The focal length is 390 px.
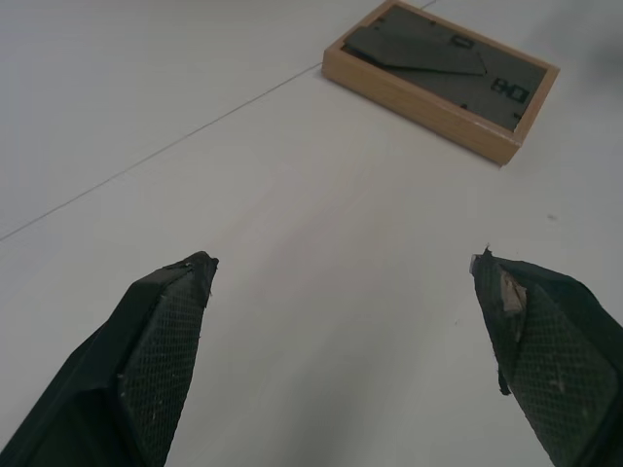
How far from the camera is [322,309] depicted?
0.20 m

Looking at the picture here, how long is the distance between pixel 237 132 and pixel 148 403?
238 mm

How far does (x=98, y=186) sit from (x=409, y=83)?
0.23 metres

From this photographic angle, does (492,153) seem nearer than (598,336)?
No

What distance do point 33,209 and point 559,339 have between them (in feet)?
0.88

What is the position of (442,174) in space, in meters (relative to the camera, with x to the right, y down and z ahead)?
(0.093, -0.043, 0.273)

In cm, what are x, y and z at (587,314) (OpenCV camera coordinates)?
(4.8, 1.4, 6.6)

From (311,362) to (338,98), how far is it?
0.21 m

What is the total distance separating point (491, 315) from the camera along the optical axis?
3.52 inches

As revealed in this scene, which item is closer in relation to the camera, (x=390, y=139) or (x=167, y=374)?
(x=167, y=374)

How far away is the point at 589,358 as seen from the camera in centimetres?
6.1

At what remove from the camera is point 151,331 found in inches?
2.62

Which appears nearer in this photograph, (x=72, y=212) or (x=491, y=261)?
(x=491, y=261)

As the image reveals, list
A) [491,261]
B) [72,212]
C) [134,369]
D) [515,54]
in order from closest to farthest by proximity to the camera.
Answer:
[134,369], [491,261], [72,212], [515,54]

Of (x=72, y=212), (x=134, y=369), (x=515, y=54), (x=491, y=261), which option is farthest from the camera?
(x=515, y=54)

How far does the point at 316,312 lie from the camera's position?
203 millimetres

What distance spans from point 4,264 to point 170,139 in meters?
0.12

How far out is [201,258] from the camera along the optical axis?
0.329 feet

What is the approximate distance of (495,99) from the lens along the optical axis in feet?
0.93

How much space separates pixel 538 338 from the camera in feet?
0.24

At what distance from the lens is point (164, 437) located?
0.234 ft

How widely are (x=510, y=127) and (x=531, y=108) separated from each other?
32mm

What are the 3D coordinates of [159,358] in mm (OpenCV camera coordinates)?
(-28, 22, 69)
